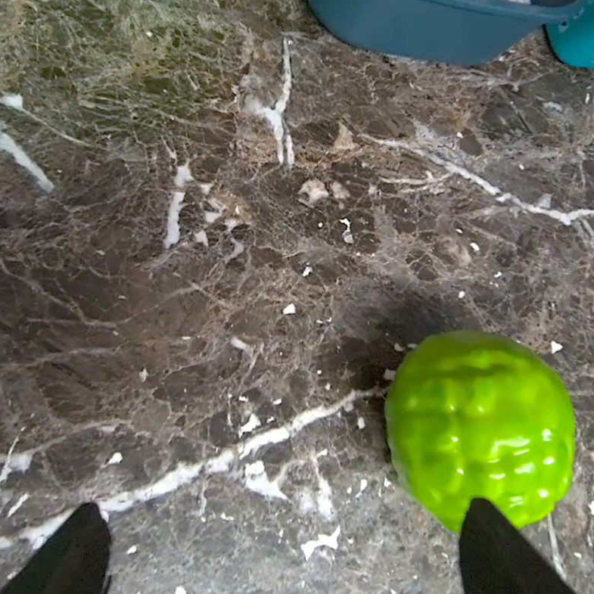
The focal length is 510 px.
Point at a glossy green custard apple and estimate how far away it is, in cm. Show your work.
Location: (477, 408)
Opposite edges: (388, 435), (575, 424)
Size in the image = √((575 - 388)² + (435 - 424)²) = 187 px
Physical size ≈ 7.0 cm
Distance = focal length · physical size / size in the image = 510 · 7.0 / 187 = 19.1 cm
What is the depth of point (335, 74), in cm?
28.5
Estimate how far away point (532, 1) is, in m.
0.295
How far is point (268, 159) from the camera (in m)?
0.258
